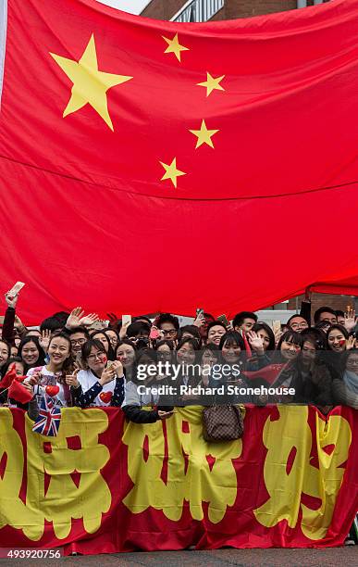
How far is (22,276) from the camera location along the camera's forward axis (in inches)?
352

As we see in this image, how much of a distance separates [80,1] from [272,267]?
112 inches

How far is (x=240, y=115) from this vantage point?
391 inches

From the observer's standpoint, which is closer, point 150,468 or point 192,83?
point 150,468

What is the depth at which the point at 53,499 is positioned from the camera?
8.23 metres

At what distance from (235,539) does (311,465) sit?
2.76 ft

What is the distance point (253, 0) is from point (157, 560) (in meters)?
21.1

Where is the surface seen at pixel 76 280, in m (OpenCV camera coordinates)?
(-0.84, -0.03, 9.08)

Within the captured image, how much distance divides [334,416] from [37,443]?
91.2 inches

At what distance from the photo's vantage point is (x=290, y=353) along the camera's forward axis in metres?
8.78

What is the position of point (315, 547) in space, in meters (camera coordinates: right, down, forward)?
(1.03, 1.98, 8.31)

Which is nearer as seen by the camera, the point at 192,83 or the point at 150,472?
the point at 150,472

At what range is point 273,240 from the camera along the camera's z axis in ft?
31.9

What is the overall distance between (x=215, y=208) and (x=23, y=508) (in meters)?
3.13

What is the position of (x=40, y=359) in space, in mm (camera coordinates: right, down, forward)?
(-1186, 652, 9445)

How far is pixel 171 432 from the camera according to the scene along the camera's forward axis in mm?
8508

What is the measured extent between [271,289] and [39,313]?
6.67ft

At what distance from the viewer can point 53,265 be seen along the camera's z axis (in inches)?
355

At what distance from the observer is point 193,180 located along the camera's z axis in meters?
9.68

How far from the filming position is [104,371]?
8289mm
